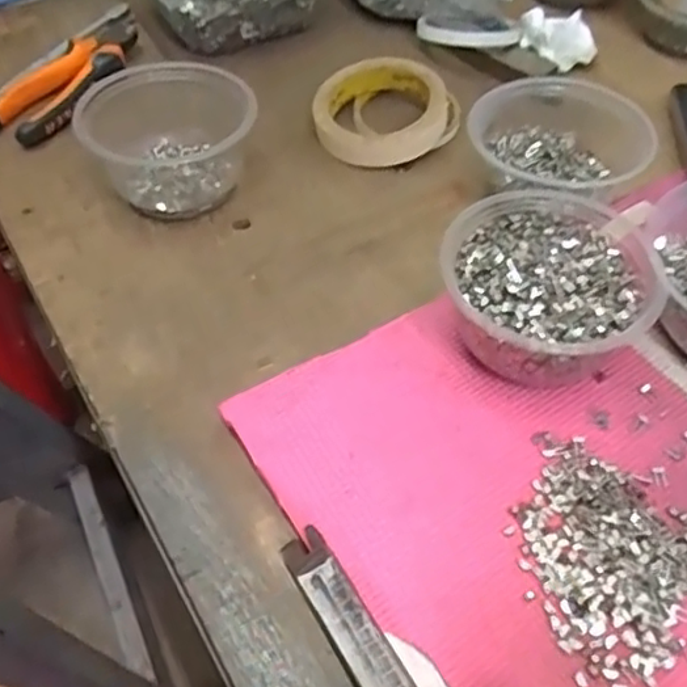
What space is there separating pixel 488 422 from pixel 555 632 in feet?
0.371

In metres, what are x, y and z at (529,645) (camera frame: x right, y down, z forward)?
(0.082, 0.133, 0.341)

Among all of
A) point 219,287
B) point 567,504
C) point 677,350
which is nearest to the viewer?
point 567,504

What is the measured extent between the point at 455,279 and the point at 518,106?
0.254 meters

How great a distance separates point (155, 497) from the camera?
0.403 m

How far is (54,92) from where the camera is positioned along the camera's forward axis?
0.607 meters

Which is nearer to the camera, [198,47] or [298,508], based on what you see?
[298,508]

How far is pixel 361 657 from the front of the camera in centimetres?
33.6

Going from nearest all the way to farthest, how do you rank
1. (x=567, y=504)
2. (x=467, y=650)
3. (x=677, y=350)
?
(x=467, y=650), (x=567, y=504), (x=677, y=350)

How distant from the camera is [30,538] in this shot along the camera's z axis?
1143mm

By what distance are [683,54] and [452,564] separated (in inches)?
19.69

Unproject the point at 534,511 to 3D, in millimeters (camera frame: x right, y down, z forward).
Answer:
(94, 83, 380)

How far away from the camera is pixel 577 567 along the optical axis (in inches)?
14.20

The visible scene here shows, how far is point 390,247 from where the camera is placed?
51.0 centimetres

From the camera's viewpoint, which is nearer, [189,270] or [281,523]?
[281,523]

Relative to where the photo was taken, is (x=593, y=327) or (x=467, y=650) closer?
(x=467, y=650)

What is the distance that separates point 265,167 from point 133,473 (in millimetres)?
249

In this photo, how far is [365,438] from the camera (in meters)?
0.409

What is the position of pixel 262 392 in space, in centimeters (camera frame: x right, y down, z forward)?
(-4.4, 2.7, 42.4)

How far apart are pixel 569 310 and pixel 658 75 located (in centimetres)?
35.7

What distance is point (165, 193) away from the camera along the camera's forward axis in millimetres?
522

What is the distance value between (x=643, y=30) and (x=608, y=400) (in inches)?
15.78

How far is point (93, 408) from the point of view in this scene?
43.7 centimetres
